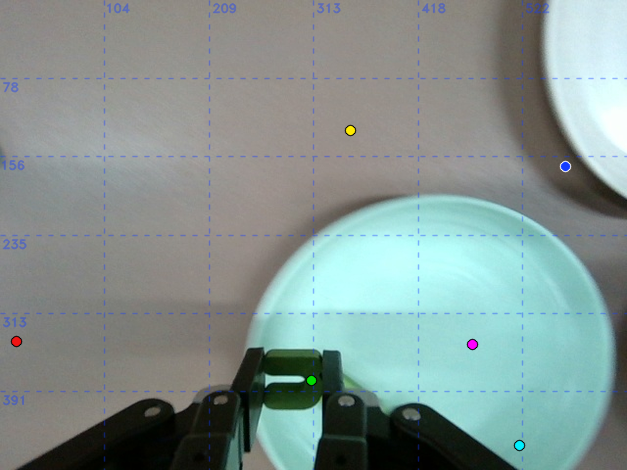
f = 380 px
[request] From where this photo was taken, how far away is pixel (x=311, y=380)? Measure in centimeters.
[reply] Pixel (x=311, y=380) sits about 14.9 centimetres away.
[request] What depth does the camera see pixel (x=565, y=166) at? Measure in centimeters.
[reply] 21.5 centimetres, roughly.
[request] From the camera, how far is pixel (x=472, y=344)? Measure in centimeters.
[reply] About 22.7 centimetres.
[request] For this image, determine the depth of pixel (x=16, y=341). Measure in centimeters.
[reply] I'd say 22.7 centimetres.
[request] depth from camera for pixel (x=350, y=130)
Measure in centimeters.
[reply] It's 21.1 centimetres away.
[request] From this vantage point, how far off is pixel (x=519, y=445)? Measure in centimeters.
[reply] Around 23.3 centimetres.
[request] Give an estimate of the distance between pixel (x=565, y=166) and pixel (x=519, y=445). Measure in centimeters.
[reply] Looks like 17.1 centimetres.
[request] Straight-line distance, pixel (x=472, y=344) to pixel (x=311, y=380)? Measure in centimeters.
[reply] About 12.4 centimetres.
